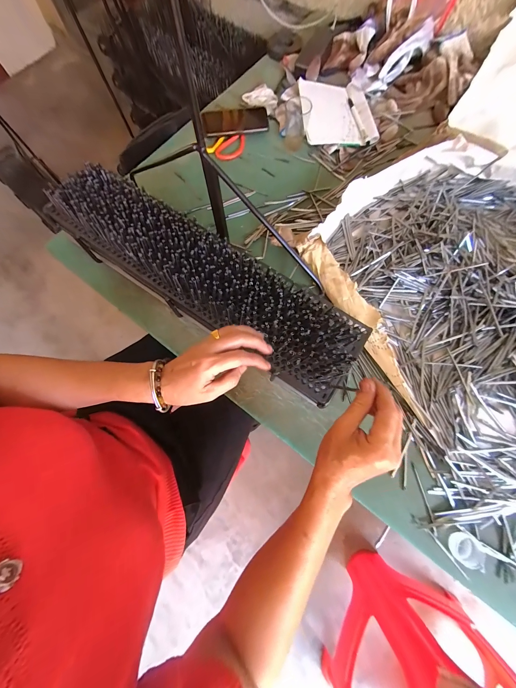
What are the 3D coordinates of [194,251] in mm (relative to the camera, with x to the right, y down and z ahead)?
(-99, -144, 392)

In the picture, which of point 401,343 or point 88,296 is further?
point 88,296

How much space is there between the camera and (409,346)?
46.7 centimetres

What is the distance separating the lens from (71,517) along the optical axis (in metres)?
0.217

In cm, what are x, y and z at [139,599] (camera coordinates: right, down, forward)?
(-9.9, 21.3, 20.9)

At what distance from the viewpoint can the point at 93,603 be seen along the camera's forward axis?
18.4 centimetres

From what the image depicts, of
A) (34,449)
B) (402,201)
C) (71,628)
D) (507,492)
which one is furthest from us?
(402,201)

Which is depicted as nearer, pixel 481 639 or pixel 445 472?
pixel 445 472

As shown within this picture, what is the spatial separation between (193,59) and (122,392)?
1.250m

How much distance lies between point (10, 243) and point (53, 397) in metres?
1.502

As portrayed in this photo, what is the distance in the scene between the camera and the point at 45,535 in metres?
0.197

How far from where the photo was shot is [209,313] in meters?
0.403

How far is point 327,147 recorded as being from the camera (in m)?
0.610

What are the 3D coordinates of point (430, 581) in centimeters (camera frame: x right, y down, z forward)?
(59.2, 81.7, 86.3)

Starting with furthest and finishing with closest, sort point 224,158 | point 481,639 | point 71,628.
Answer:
1. point 481,639
2. point 224,158
3. point 71,628

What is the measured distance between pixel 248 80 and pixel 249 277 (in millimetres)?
704

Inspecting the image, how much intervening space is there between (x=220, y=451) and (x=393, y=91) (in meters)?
0.982

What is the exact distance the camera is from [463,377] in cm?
43.8

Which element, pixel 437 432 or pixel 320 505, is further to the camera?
pixel 437 432

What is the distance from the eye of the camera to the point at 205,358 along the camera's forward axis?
0.280 meters

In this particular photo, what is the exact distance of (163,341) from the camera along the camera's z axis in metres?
0.491

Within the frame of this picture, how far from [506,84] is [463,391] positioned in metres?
0.773
